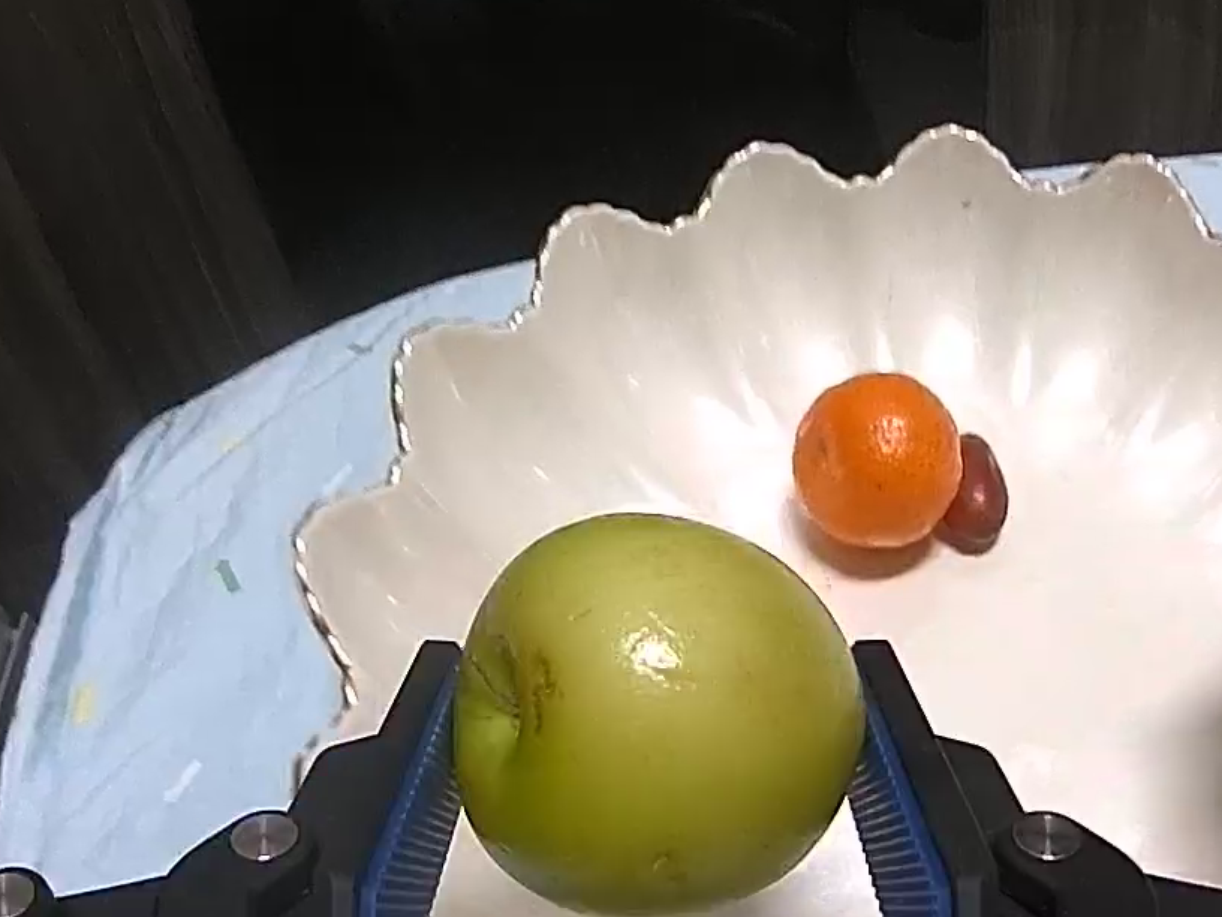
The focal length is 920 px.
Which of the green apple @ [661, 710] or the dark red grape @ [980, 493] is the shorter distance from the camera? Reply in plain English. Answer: Depth-wise, of the green apple @ [661, 710] and the dark red grape @ [980, 493], the nearer is the green apple.
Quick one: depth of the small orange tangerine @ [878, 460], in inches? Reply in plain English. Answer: The depth of the small orange tangerine @ [878, 460] is 8.5in.
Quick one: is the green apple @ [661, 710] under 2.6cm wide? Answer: no
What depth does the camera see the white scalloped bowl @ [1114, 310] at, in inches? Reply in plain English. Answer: The depth of the white scalloped bowl @ [1114, 310] is 10.2in.
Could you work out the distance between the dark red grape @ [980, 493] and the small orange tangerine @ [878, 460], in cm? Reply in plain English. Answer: The small orange tangerine @ [878, 460] lies at a distance from the dark red grape @ [980, 493] of about 3.5cm.
